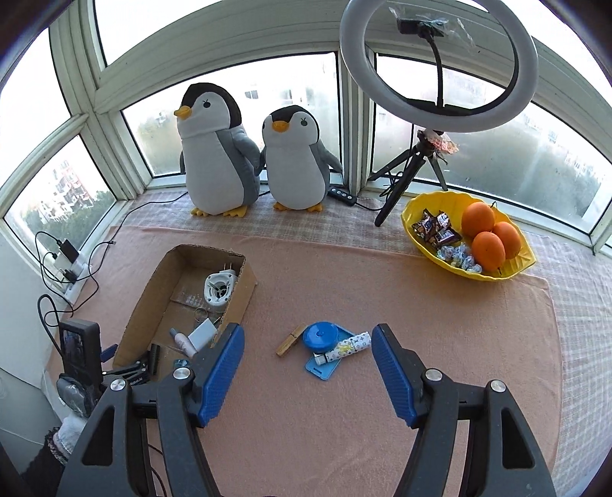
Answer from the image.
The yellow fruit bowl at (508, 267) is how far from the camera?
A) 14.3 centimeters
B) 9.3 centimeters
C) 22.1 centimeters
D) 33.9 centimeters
D
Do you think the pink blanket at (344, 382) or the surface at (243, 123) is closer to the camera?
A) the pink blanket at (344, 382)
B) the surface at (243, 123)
A
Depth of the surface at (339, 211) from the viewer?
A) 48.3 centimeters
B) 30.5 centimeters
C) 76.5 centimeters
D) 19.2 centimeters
A
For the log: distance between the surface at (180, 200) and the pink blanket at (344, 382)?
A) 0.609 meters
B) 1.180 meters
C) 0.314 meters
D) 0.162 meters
A
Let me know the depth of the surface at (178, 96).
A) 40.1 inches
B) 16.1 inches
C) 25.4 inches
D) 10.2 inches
B
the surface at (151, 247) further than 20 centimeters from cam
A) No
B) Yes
B
